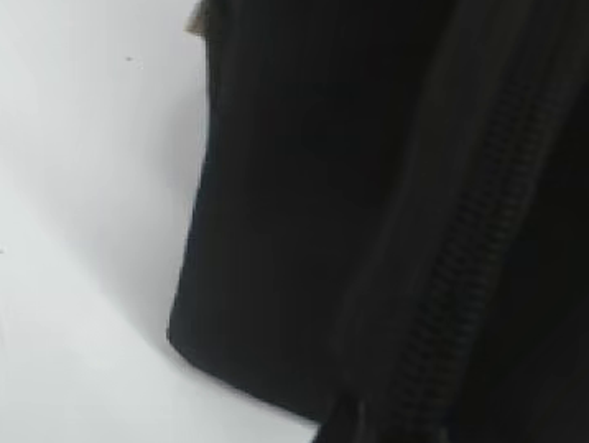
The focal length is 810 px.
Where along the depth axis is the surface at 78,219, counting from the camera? approx. 30.8 cm
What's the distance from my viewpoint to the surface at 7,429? approx. 26.9 cm
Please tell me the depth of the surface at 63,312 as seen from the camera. approx. 29.0 cm
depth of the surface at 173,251 approx. 30.2 cm
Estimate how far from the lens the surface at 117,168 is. approx. 32.0 cm
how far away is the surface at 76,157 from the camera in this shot approx. 32.2 cm
